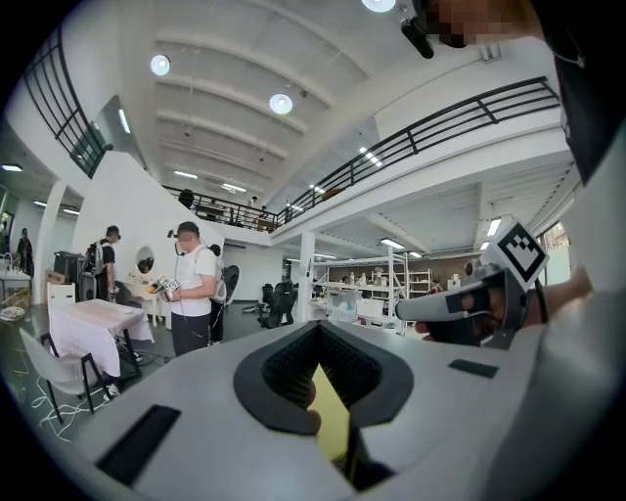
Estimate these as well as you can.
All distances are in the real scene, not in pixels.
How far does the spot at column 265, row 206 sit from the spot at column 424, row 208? approximately 7.24 m
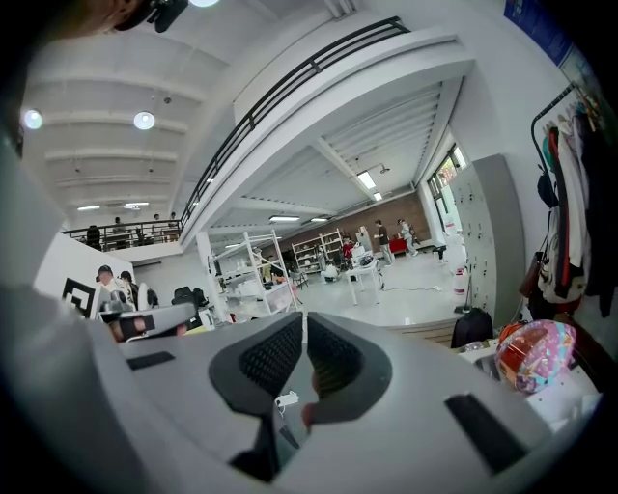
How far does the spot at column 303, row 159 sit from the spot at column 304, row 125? approximately 1.01 m
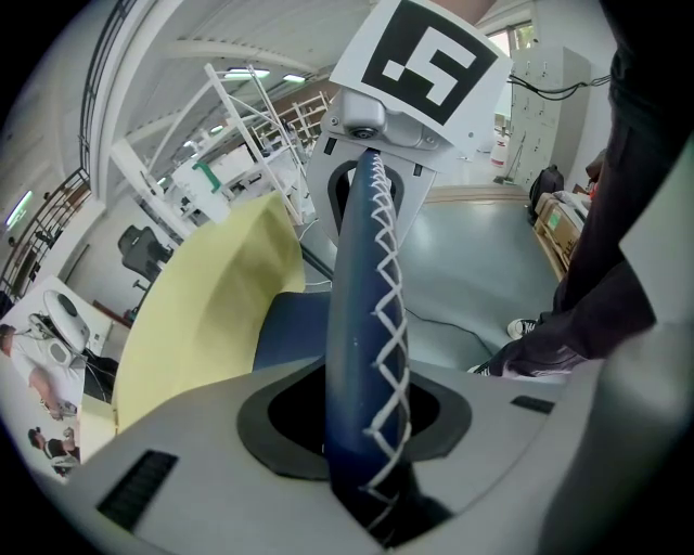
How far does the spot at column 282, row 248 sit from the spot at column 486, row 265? approximately 1.10 m
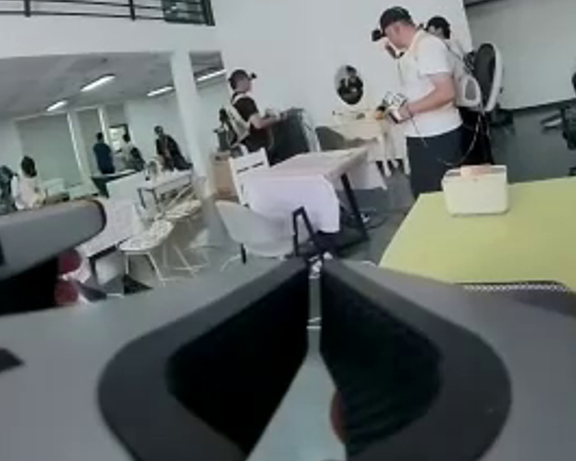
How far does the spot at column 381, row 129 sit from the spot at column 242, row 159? approximately 2.02 m
